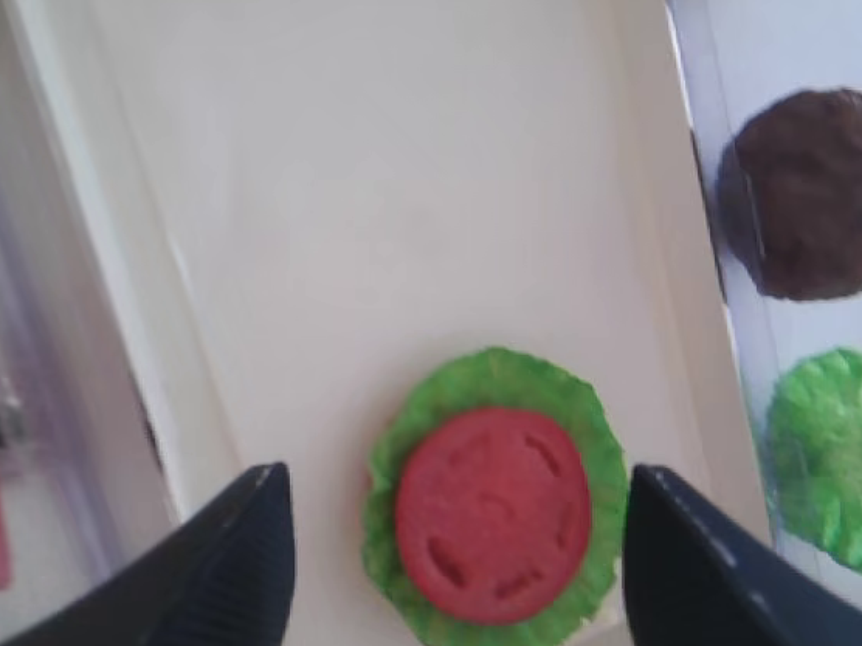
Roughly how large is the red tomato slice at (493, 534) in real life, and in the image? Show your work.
True span ≈ 8.0 cm
Edges: (493, 408), (493, 623)
Span in pixels = 623 − 408 = 215 px
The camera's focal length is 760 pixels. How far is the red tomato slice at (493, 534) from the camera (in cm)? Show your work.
Depth = focal length × true span / span in pixels = 760 × 8.0 / 215 = 28.3 cm
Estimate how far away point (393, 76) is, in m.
0.300
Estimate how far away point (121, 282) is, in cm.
25.5
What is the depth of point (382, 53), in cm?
29.8
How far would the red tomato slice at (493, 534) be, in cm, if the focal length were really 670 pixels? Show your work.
Depth = focal length × true span / span in pixels = 670 × 8.0 / 215 = 24.9 cm
